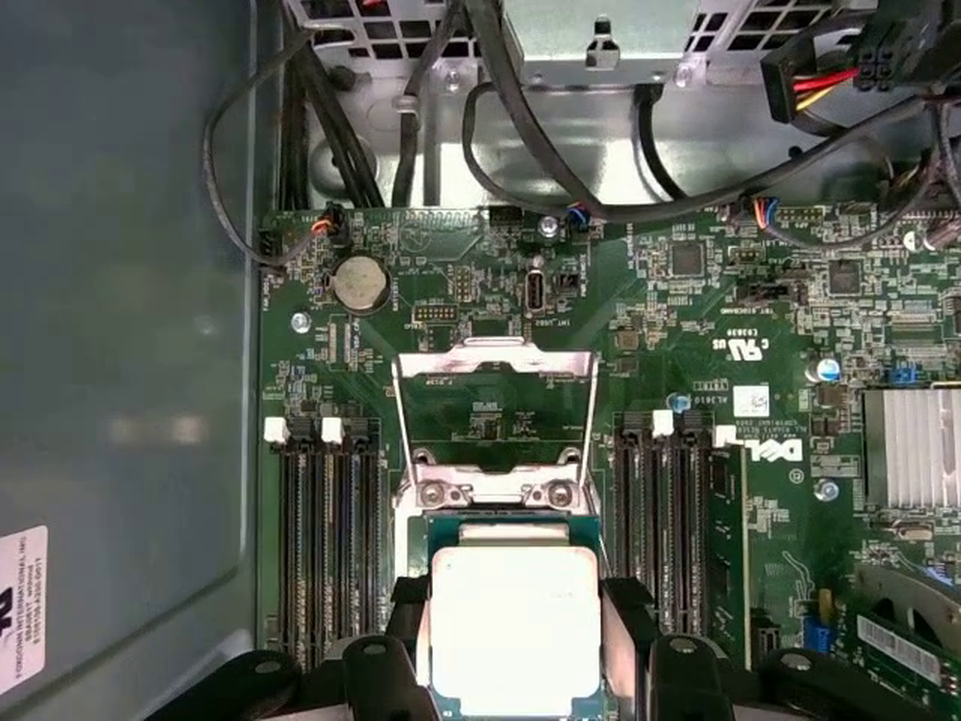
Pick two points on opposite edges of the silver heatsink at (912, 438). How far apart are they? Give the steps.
Physical size ≈ 4.2 cm
Endpoints: (912, 389), (912, 508)
Size in pixels = 508 - 389 = 119 px
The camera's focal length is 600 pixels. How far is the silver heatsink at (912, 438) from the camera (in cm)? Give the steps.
Depth = focal length * physical size / size in pixels = 600 * 4.2 / 119 = 21.2 cm
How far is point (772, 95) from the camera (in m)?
0.192
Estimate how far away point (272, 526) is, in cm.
22.2
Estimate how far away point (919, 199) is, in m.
0.215
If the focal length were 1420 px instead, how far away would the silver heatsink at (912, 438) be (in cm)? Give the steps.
Depth = focal length * physical size / size in pixels = 1420 * 4.2 / 119 = 50.1 cm
